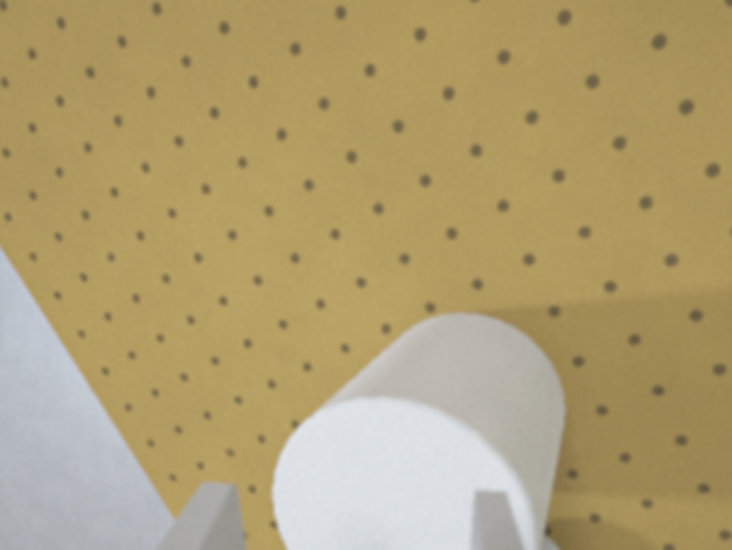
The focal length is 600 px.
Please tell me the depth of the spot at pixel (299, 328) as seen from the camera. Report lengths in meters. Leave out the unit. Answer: 0.214
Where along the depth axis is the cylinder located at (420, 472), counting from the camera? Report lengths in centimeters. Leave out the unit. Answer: 12.4
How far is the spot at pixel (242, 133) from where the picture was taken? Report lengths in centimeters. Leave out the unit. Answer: 20.8
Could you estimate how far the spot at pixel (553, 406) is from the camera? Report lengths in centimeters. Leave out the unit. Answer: 16.2
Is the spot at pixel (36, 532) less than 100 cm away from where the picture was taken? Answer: No.
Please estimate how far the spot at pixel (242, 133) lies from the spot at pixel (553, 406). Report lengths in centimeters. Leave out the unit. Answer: 13.1
